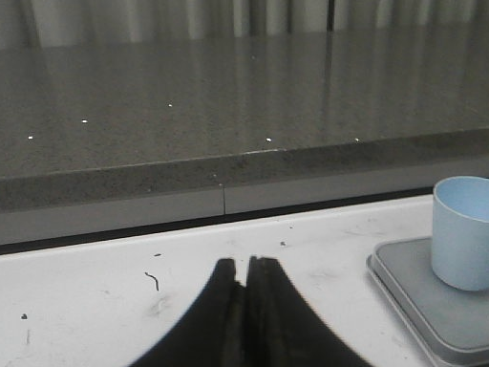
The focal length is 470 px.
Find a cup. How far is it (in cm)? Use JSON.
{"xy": [475, 231], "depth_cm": 38.4}
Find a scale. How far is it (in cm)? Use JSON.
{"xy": [479, 322], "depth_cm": 39.2}
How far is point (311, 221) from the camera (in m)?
0.595
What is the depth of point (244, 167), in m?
0.562
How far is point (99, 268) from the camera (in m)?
0.517
